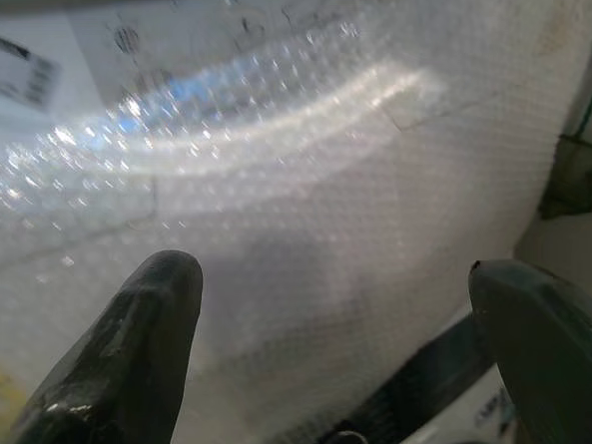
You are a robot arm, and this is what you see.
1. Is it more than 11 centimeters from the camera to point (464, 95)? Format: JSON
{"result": true}
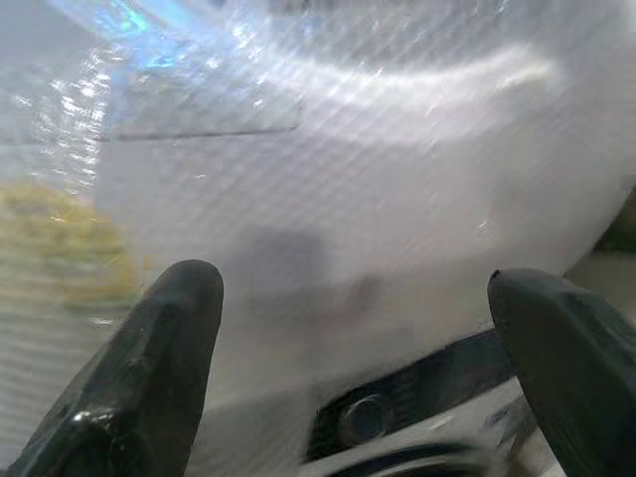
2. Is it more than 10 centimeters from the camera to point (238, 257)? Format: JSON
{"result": true}
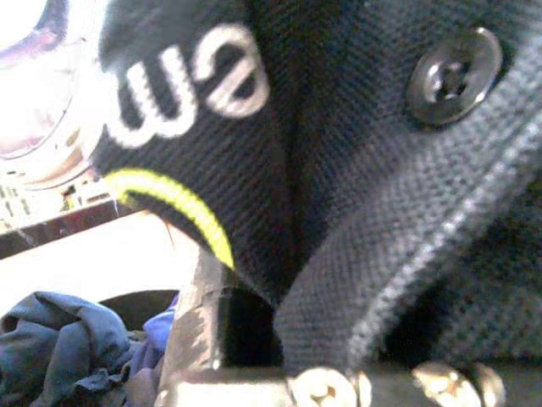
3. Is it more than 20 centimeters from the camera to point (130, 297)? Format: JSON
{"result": true}
